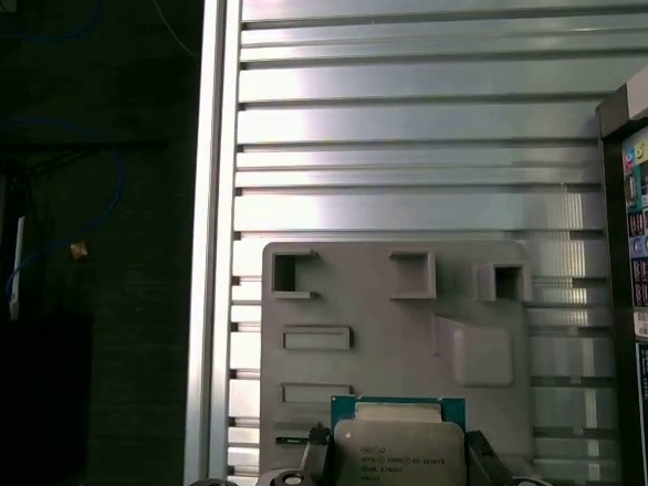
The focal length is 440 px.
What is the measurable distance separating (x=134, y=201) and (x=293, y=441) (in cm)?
111.2

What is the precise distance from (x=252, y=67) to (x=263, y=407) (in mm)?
304

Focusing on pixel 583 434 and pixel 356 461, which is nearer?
pixel 356 461

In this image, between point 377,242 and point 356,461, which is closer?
point 356,461

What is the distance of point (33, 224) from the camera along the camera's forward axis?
4.254 ft

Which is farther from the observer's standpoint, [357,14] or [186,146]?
[186,146]

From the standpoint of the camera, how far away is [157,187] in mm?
1275

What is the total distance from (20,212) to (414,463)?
1416 millimetres

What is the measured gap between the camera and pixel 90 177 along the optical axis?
51.16 inches

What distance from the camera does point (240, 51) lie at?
40.9 cm

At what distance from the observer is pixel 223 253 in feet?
1.266

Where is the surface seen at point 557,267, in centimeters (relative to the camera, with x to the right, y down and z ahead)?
(19.3, 2.1, 35.6)

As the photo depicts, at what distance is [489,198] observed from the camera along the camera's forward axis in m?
0.368

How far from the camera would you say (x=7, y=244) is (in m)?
1.149

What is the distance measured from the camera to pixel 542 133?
0.368 meters

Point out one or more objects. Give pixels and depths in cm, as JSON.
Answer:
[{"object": "grey tray", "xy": [397, 336], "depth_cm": 35.7}, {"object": "cpu", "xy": [397, 461], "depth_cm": 12.6}]

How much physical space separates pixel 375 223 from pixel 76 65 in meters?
1.362

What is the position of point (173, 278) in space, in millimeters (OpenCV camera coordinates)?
(-426, 101, 1241)
